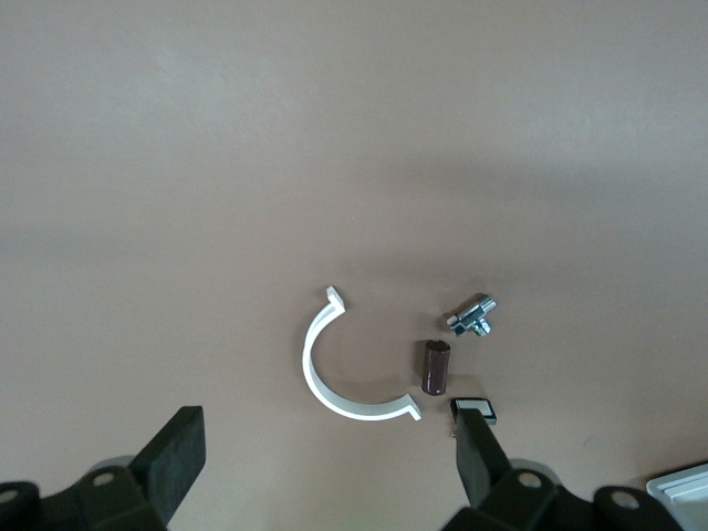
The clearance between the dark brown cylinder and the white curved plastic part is 2.1 cm.
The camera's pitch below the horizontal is 72°.
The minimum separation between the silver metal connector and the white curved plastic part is 9.3 cm.
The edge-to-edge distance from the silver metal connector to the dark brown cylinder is 1.6 cm.
